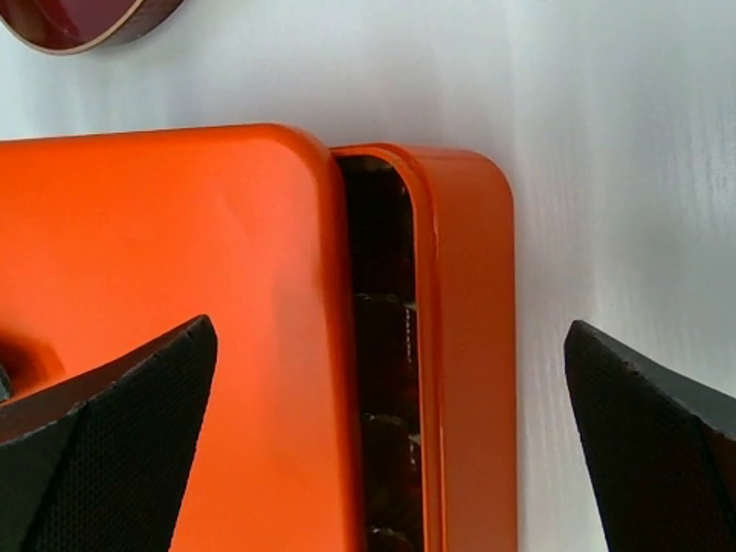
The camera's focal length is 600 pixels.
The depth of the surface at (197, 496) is 204 mm.
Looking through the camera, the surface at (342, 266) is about 173 mm away.
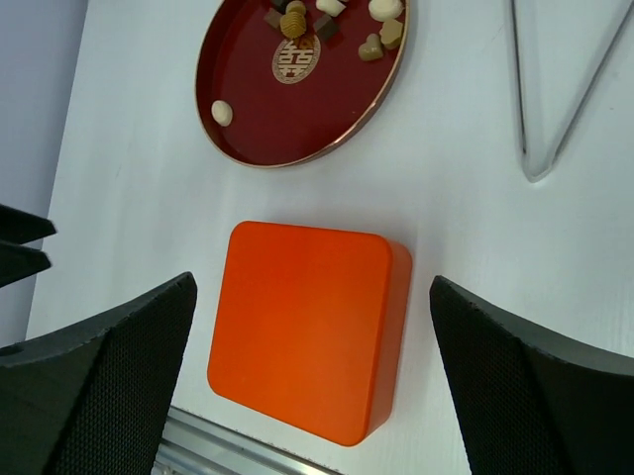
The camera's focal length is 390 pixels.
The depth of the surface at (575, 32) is 338 mm.
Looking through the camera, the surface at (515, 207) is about 342 mm away.
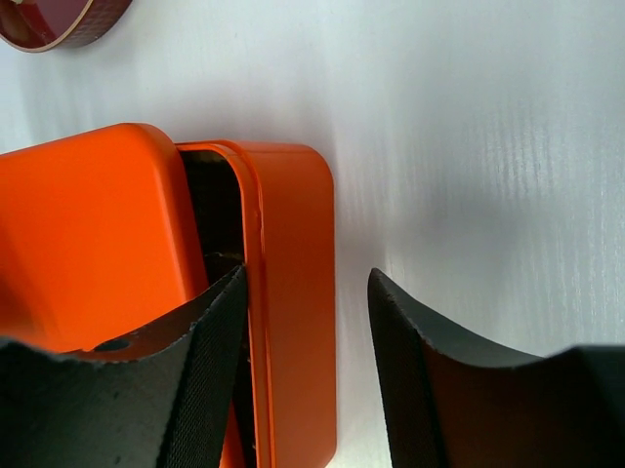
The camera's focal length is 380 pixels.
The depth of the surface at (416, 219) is 160 mm.
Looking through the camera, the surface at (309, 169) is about 164 mm away.
